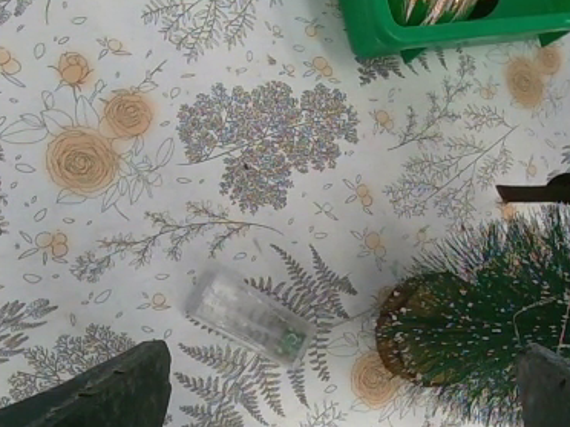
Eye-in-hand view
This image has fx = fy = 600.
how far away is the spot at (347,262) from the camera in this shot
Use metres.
0.420
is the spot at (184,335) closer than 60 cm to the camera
Yes
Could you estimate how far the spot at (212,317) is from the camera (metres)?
0.363
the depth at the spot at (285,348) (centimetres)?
37.1
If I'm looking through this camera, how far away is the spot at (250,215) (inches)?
15.8
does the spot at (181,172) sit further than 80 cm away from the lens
No
